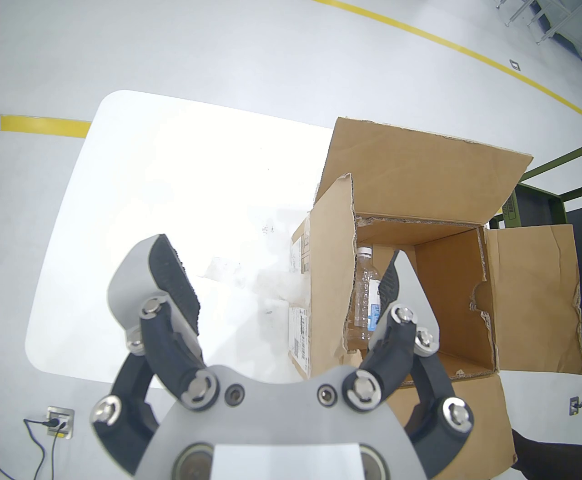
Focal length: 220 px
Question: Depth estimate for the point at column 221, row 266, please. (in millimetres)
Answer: ~426 mm.

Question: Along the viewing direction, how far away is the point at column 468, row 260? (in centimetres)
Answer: ~36.9 cm.

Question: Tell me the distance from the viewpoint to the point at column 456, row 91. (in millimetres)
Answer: ~1559 mm.

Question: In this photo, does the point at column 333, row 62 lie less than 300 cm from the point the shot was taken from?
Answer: Yes.

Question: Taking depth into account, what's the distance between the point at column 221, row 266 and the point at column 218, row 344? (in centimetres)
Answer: ~14.6 cm.

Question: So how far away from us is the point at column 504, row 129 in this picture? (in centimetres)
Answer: ~158.8 cm.

